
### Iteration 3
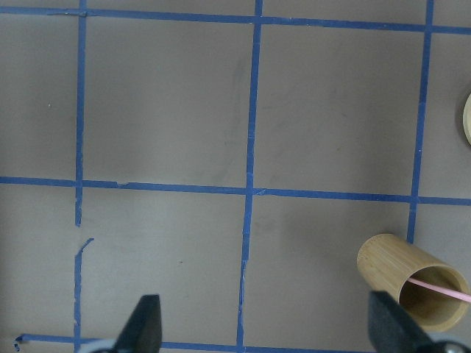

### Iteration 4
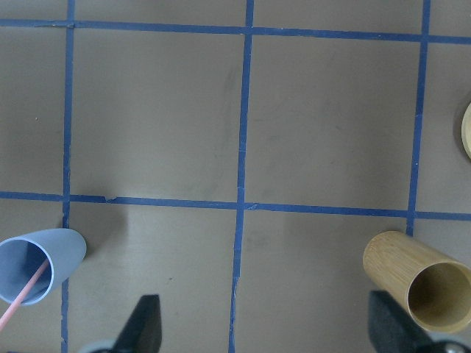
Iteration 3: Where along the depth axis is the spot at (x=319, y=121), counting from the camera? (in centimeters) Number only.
48.2
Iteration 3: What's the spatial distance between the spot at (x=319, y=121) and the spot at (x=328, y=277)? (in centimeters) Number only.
22.9
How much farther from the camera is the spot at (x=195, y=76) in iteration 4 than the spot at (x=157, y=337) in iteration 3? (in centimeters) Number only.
32.7
